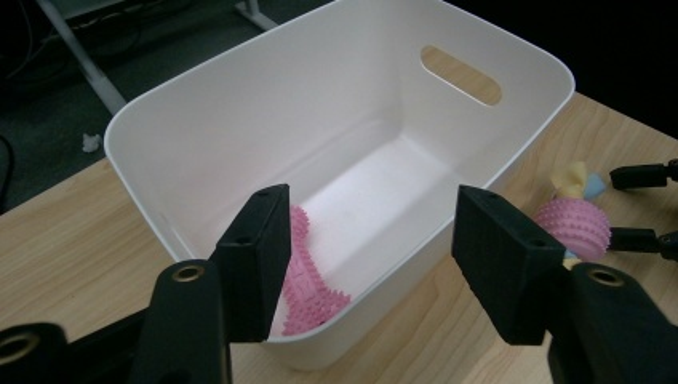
Ranking the spot at pixel x=55, y=52 and the spot at pixel x=301, y=309 by distance from the camera, which comes out farther?
=> the spot at pixel x=55, y=52
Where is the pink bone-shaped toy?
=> The pink bone-shaped toy is inside the bin.
Check if the spot at pixel x=19, y=160 is closer to camera than the pink spiky toy near x=309, y=277.
=> no
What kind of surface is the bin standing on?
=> It is standing on a light wood-grain tabletop.
Say the depth of the cut-out handle near x=461, y=74. Measure in cm. Round it.
=> about 46 cm
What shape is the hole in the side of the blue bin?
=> The bin is white; its hole is a rounded slot.
